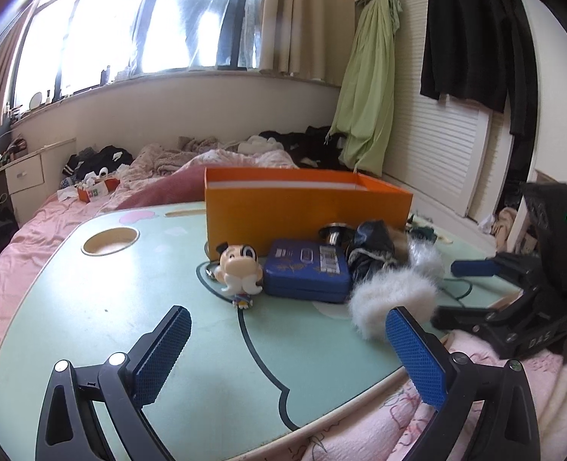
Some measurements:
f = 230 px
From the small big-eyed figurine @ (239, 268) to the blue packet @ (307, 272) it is 4.9 cm.
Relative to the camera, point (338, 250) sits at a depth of 19.5 cm.
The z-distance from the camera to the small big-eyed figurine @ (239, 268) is 14.5 cm.
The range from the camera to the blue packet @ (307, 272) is 16.3 cm.
